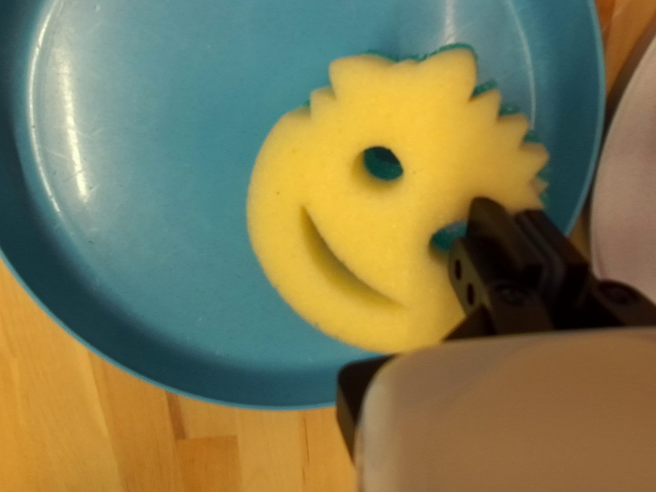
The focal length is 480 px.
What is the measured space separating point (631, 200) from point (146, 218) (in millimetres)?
228

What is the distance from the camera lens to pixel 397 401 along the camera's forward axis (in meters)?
0.07

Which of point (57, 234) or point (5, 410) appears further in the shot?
point (5, 410)

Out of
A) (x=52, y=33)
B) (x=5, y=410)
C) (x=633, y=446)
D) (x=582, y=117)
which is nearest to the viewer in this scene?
(x=633, y=446)

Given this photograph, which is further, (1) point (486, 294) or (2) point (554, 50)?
(2) point (554, 50)

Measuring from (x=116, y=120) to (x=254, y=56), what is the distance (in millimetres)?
63

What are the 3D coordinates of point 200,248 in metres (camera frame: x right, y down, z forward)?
(-0.060, 0.001, 0.222)

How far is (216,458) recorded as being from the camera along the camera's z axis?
10.97 inches

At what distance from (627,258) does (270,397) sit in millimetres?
192

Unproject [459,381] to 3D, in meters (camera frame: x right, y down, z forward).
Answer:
(0.020, 0.020, 0.073)

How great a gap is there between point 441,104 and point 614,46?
0.12m

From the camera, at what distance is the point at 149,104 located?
0.641 feet

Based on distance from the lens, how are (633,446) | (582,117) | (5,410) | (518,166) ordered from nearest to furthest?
(633,446), (518,166), (582,117), (5,410)

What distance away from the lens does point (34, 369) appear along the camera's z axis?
0.793ft

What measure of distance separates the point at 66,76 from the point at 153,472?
219mm

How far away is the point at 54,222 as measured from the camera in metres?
0.21

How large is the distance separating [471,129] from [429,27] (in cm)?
7.4

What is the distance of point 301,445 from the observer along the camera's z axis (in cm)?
28.1

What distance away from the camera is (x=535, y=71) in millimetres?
207

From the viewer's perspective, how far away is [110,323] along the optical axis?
0.730 ft

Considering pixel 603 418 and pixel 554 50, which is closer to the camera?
pixel 603 418

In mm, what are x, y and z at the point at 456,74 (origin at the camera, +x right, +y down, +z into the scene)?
(37, -49, 141)

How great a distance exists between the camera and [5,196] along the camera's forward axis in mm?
191
